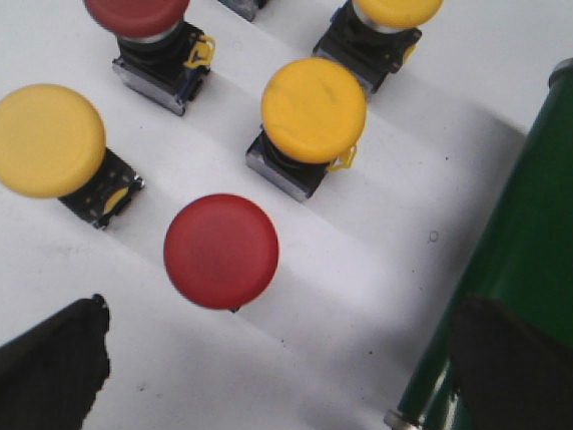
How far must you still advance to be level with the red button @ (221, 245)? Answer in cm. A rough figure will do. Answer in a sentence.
For the fingertips to be even with the red button @ (221, 245), the arm must advance 5 centimeters.
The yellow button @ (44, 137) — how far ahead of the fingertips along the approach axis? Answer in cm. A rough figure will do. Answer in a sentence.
Measured along the approach axis, the fingertips are short of the yellow button @ (44, 137) by 7 centimeters.
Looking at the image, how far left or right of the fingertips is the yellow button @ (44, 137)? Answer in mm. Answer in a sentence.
Laterally, the yellow button @ (44, 137) lies away from the gripper tips by 77 millimeters left.
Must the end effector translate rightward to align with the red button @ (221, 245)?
no
